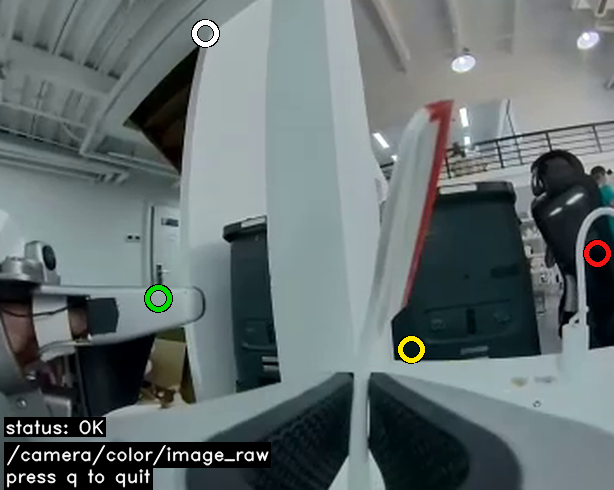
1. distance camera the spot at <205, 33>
140.2 centimeters.
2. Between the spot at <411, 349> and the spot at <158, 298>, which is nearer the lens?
The spot at <158, 298>.
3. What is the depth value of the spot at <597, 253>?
56.6 centimeters.
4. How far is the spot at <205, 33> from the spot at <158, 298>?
194.9 centimeters.
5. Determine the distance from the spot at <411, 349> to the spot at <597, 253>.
76.1 centimeters.
